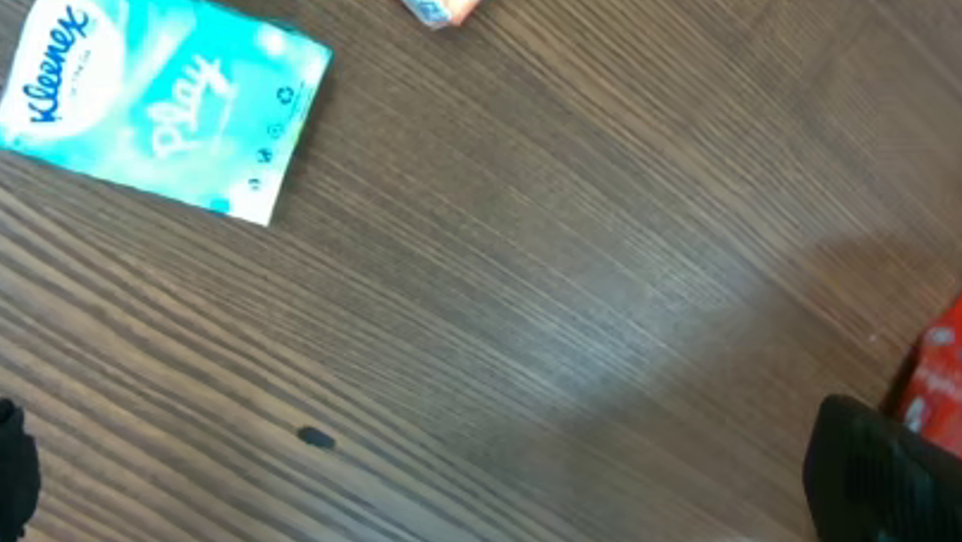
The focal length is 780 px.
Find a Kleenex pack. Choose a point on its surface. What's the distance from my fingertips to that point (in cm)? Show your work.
Where the fingertips would meet: pixel (413, 440), depth ≈ 9.5 cm
Kleenex pack: pixel (163, 84), depth ≈ 19.1 cm
Ahead = object depth − fingertip depth = 19.1 − 9.5 = 9.6 cm
Right of the fingertips ≈ -6.3 cm
Down from the fingertips ≈ -5.4 cm
Straight-line distance = √(ahead² + right² + down²) = √(9.6² + (-6.3)² + (-5.4)²) = 12.7 cm
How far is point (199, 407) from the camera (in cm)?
24.2
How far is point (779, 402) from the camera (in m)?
0.311
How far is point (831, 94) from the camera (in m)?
0.290
